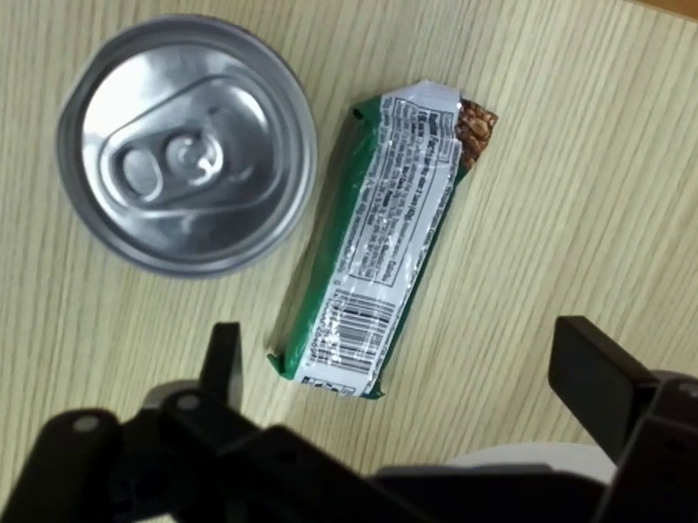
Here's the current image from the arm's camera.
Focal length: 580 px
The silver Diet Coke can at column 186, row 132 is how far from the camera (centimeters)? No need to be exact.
It's about 12 centimeters away.
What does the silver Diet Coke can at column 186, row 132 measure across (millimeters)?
I'd say 53 millimeters.
